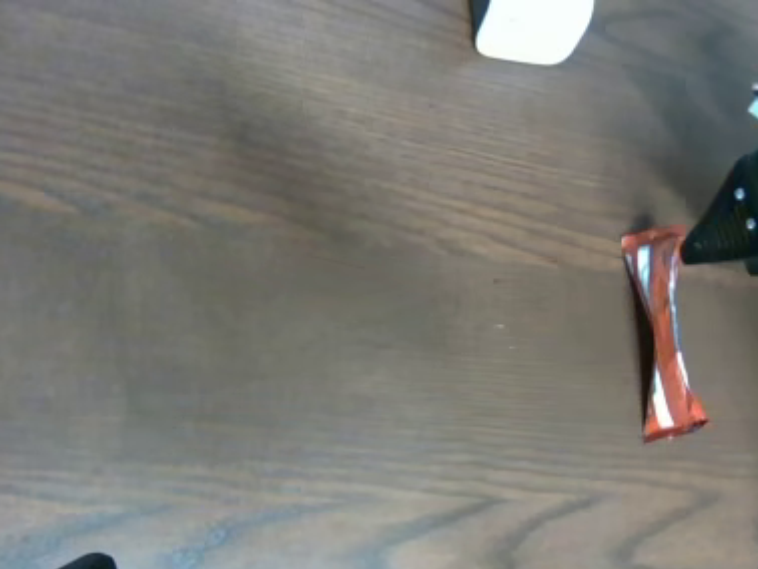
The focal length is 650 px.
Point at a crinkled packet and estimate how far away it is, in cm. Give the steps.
Location: (676, 411)
Edges: (652, 229), (676, 436)
Size in pixels = √((676 − 652)² + (436 − 229)²) = 208 px
Physical size ≈ 17.6 cm
Distance = focal length × physical size / size in pixels = 650 × 17.6 / 208 = 55.0 cm
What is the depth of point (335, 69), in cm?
50.0
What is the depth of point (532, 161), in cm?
54.0
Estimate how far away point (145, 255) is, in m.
0.42
